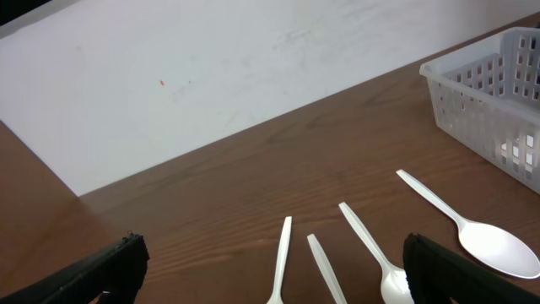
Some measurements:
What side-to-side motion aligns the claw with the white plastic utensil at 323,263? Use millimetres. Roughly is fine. Should be 52 millimeters to the right.
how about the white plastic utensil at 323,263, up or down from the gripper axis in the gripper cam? Direction: down.
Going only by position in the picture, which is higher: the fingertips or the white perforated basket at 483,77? In the picture, the white perforated basket at 483,77 appears higher than the fingertips.
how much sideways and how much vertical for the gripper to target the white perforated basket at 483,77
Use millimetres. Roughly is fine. 274 millimeters to the right and 5 millimeters up, then it's aligned.
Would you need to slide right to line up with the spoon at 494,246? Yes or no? Yes.
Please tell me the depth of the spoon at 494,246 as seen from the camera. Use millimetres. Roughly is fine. Around 219 millimeters.
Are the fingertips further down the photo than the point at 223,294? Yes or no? No.
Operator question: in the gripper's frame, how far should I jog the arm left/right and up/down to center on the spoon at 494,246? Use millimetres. Aligning the claw with the spoon at 494,246 in the end effector's frame takes 180 millimeters to the right and 92 millimeters down.
